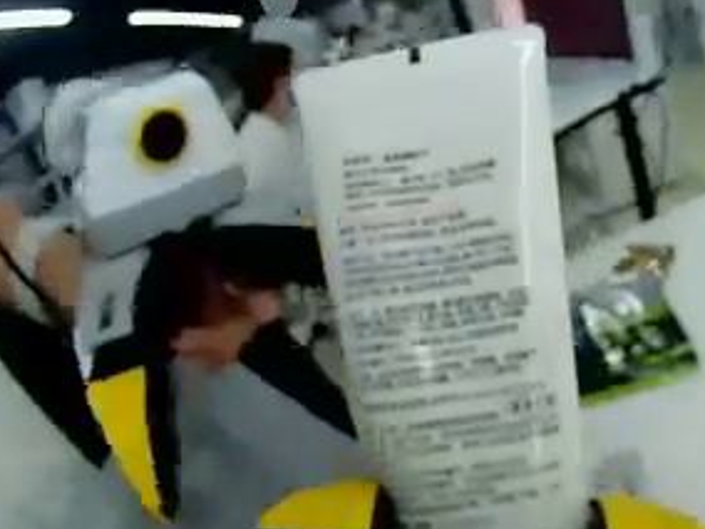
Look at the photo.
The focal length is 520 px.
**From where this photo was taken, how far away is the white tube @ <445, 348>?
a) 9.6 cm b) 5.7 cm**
a

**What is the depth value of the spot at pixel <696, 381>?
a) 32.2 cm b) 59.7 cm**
a

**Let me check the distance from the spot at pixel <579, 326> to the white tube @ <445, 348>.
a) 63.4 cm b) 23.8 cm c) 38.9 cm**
c

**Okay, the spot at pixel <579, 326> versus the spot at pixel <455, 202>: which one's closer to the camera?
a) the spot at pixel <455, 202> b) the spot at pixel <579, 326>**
a

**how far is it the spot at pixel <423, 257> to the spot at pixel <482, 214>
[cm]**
1.4 cm.

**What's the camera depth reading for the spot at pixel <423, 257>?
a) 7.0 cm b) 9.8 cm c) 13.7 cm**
b

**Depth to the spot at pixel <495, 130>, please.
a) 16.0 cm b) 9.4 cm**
b

